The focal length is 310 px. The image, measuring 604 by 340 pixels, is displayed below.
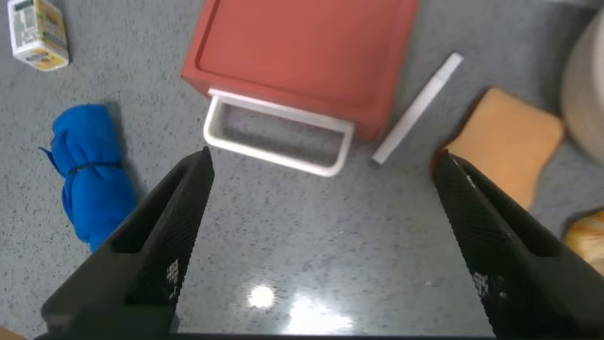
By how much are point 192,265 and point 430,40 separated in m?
0.368

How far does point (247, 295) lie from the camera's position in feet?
1.097

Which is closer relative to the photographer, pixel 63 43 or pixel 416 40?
pixel 416 40

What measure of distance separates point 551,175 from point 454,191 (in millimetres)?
278

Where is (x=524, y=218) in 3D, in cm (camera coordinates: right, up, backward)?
(6.3, -1.3, -8.6)

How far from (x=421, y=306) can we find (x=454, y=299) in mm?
33

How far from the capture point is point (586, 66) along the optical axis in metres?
0.234

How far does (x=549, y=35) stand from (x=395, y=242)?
27.5 cm

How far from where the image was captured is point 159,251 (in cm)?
7.7

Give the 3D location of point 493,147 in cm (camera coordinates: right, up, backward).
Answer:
(18.8, 2.5, -29.6)

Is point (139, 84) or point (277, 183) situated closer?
point (277, 183)

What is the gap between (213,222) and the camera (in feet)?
1.145

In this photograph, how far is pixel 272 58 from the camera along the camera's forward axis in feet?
0.932

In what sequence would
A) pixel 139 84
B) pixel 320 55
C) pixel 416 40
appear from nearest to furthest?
pixel 320 55 → pixel 416 40 → pixel 139 84

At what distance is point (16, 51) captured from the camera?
0.363 m

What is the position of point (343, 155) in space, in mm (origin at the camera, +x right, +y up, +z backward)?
(42, 17, -292)

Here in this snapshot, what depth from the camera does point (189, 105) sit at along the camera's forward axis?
14.58 inches

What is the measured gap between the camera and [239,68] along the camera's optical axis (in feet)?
0.940

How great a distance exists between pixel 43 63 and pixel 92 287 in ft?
1.499

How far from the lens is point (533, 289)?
7.1 centimetres

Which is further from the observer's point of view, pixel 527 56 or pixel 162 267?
pixel 527 56

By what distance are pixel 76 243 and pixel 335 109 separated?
349 mm

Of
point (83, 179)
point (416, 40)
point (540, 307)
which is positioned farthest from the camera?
point (416, 40)
